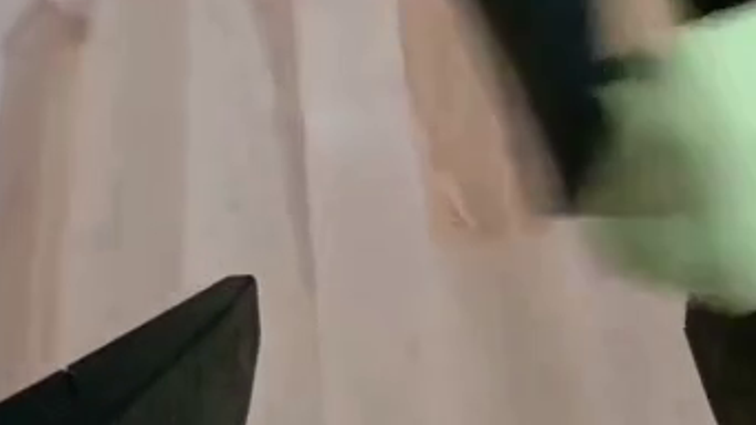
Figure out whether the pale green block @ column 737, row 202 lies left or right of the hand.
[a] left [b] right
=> b
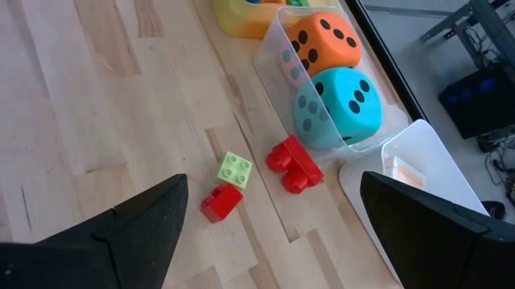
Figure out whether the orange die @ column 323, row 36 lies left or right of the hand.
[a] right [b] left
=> a
